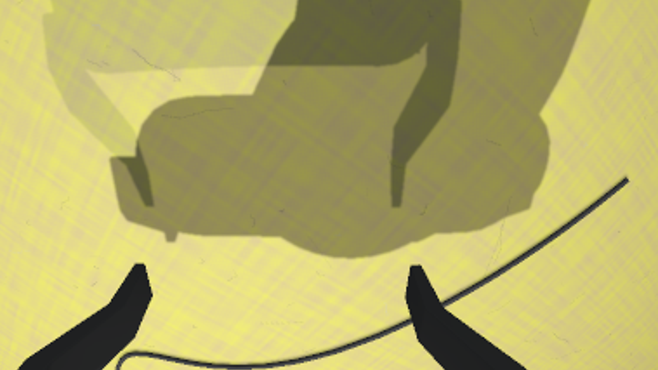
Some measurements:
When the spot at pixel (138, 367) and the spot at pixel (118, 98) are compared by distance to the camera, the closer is the spot at pixel (118, 98).
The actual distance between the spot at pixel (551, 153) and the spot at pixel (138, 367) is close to 25.4 centimeters.
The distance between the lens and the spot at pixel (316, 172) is 16.9 centimeters.
